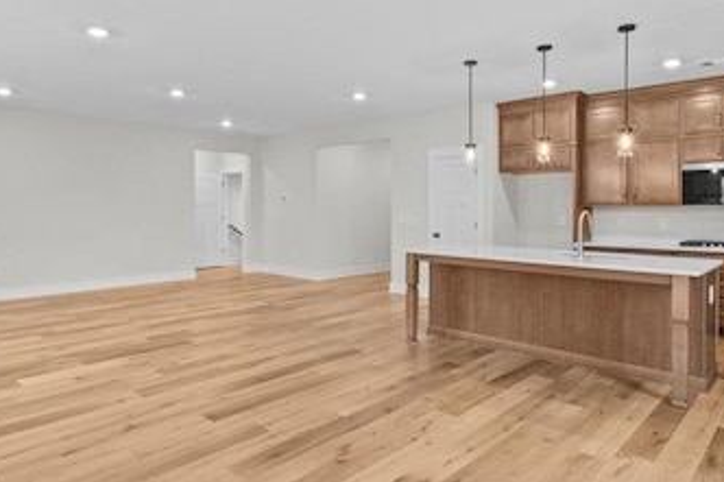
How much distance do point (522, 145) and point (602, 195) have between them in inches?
43.8

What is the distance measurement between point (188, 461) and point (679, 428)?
8.86ft

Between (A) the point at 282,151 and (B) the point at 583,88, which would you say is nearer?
(B) the point at 583,88

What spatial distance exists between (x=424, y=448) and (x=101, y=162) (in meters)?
7.34

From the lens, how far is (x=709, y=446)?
9.63 ft

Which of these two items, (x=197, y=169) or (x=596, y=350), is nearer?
(x=596, y=350)

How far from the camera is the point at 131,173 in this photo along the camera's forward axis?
877 cm

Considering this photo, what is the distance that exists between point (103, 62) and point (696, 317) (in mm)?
5258

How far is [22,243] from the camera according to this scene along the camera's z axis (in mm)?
7694

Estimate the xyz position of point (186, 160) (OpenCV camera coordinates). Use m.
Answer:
(-2.98, -1.40, 9.40)

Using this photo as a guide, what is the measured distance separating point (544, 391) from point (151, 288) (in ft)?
21.2

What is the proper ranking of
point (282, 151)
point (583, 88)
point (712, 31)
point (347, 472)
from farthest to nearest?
point (282, 151) → point (583, 88) → point (712, 31) → point (347, 472)

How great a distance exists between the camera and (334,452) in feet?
9.47

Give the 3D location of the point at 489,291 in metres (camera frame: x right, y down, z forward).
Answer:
(1.16, 0.44, 4.95)

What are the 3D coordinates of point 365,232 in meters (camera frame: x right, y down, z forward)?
(0.08, -0.19, 10.24)

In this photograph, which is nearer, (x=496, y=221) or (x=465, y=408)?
(x=465, y=408)

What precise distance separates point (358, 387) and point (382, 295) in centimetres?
389

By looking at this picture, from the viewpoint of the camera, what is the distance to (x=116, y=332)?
18.2ft

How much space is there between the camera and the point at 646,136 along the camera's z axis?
5.85 metres

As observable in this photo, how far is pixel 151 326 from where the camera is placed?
19.2 ft

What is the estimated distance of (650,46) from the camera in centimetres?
437

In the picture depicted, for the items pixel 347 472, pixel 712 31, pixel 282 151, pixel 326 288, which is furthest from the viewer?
pixel 282 151

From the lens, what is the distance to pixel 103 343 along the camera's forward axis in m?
5.13
